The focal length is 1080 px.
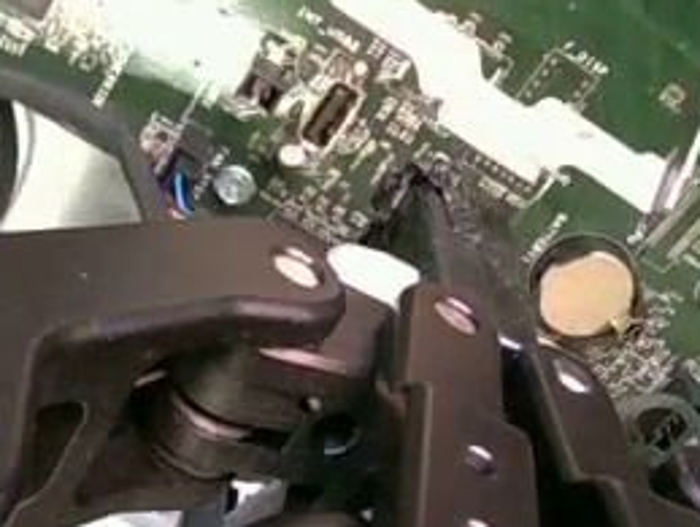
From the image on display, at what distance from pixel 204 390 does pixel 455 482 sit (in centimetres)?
3.2

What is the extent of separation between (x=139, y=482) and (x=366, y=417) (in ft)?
0.08

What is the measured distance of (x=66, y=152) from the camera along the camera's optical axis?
0.756 ft

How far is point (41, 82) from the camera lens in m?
0.20

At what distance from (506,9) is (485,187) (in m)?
0.04

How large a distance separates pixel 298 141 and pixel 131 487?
0.10m

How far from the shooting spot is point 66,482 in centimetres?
10.0

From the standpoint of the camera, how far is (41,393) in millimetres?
88

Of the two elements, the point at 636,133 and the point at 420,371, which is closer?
the point at 420,371

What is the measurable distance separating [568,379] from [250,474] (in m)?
0.04

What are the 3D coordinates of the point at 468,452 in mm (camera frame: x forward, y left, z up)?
(97, -11, -17)

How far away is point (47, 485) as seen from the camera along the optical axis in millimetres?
98

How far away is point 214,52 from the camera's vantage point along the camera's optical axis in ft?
0.67

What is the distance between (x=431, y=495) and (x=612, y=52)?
13.6cm

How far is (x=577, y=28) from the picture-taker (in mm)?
200

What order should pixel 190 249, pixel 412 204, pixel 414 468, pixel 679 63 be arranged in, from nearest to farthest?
1. pixel 414 468
2. pixel 190 249
3. pixel 412 204
4. pixel 679 63

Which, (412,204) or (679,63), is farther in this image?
(679,63)

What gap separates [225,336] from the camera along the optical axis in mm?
106

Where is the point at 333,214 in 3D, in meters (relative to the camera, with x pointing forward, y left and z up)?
(0.220, 0.003, 0.010)

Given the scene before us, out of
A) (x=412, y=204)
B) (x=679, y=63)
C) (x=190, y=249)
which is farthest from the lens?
(x=679, y=63)

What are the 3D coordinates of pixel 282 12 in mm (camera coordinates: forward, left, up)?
(201, 12, 46)

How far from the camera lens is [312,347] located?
4.56 inches

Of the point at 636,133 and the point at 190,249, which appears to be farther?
the point at 636,133
